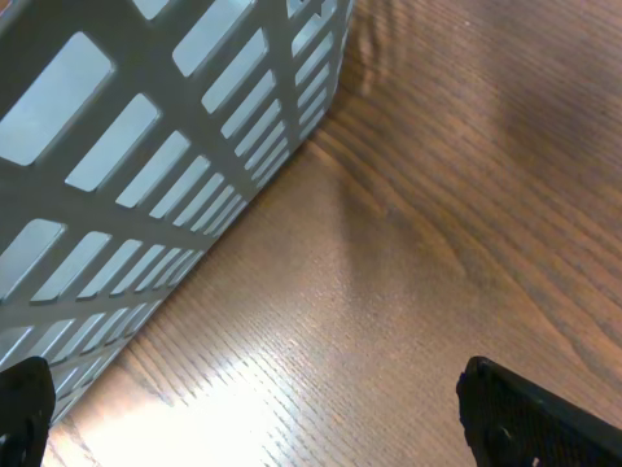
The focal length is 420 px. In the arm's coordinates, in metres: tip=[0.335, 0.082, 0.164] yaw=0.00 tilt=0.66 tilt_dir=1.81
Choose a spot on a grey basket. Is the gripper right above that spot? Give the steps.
Grey basket: pixel (51, 174)
Going straight down, the gripper lands at: (298, 338)
Offset right in the image: about -0.036 m
Offset up in the image: about 0.042 m
Image right, in the arm's axes = (cos(yaw), sin(yaw)) = (cos(0.00), sin(0.00)) = (1.000, 0.000)
Image up, in the arm's axes = (-sin(yaw), cos(yaw)) = (0.000, 1.000)
Move = offset right * image right + offset up * image up = -0.036 * (1.000, 0.000) + 0.042 * (0.000, 1.000) = (-0.036, 0.042) m
Goal = tip + move = (0.335, 0.082) + (-0.036, 0.042) = (0.299, 0.124) m
Length of the move = sqrt((-0.036)^2 + 0.042^2) = 0.055 m
Lined up (within 0.02 m)? 0.055 >= 0.02, so no
